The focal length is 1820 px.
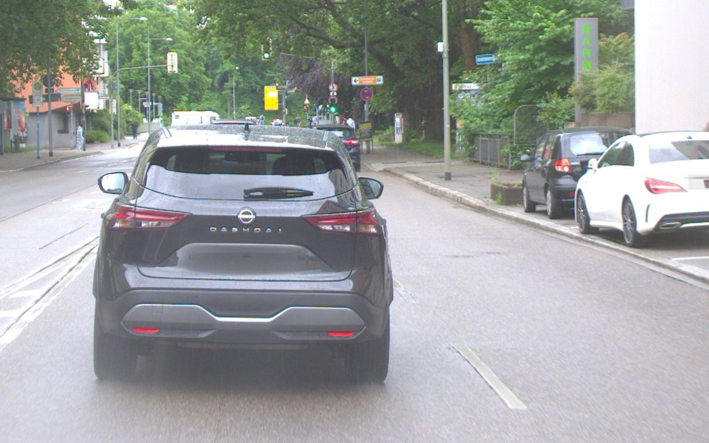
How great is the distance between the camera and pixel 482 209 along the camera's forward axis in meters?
33.3

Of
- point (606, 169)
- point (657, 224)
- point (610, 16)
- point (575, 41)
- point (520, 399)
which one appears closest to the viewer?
point (520, 399)

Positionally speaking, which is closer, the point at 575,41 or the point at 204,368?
the point at 204,368

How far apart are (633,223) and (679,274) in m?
3.31

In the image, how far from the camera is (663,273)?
794 inches

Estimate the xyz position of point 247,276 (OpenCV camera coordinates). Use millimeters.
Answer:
(-601, 305, 10149)

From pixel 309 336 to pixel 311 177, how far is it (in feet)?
2.94

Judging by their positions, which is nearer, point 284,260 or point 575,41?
point 284,260

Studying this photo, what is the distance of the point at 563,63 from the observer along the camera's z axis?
49.8m

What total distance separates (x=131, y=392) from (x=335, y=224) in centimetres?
149

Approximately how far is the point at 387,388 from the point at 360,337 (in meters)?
0.43

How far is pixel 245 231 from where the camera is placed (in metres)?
10.1

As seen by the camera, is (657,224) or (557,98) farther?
(557,98)

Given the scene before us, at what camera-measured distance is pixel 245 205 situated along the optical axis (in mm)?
10141

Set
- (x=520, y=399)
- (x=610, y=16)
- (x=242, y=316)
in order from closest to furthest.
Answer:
1. (x=242, y=316)
2. (x=520, y=399)
3. (x=610, y=16)

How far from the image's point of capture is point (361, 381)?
10435 mm

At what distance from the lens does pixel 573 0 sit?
4960 centimetres

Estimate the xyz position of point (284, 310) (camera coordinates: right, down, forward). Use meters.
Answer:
(-0.39, 0.50, 10.14)

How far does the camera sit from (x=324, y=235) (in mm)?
10238

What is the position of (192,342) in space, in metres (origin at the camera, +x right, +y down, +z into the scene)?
(-0.90, 0.67, 10.09)

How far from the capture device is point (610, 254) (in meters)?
22.5

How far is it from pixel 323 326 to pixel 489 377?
271 cm

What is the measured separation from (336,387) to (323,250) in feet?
2.59
